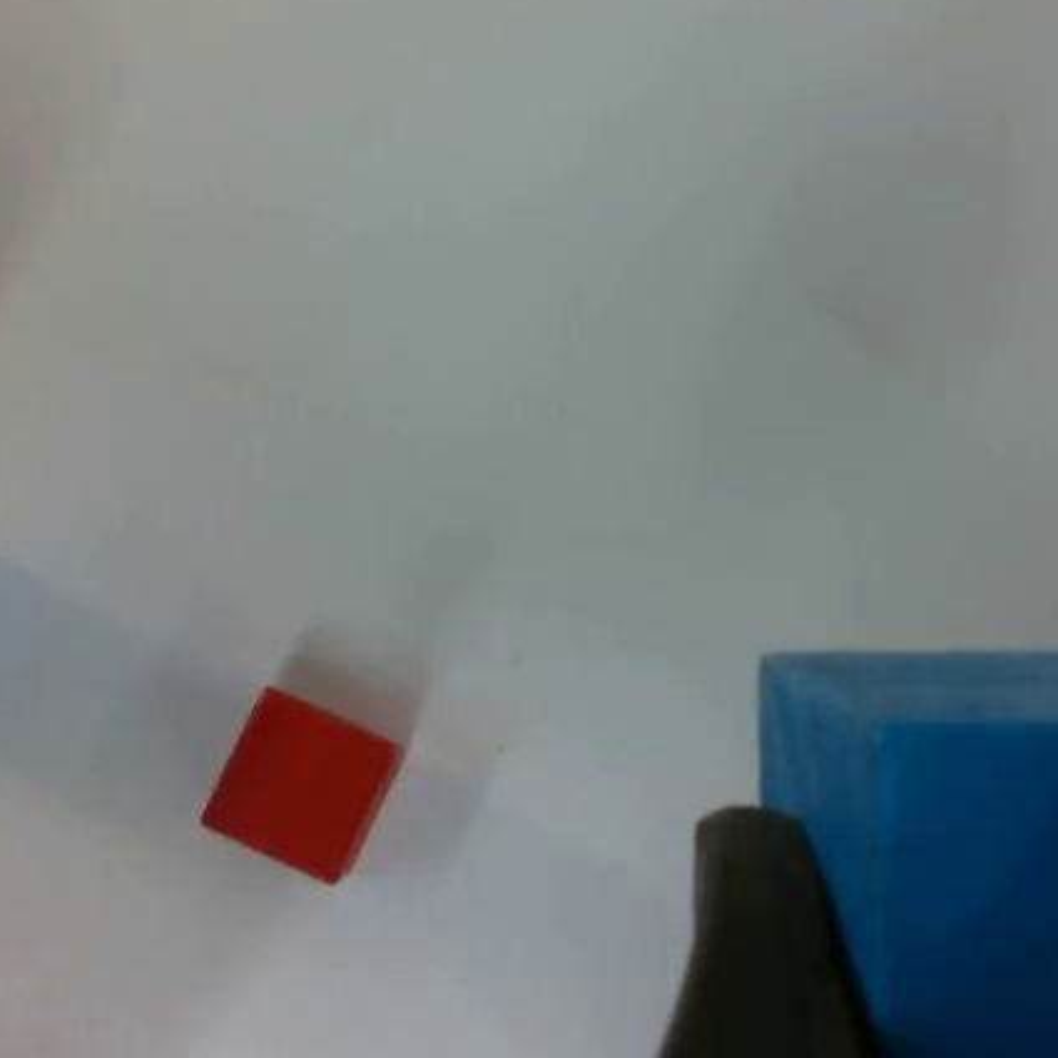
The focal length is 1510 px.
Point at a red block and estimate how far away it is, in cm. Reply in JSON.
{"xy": [307, 777], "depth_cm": 29.6}
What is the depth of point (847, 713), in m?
0.101
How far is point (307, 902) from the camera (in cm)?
31.8
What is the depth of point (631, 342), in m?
0.342
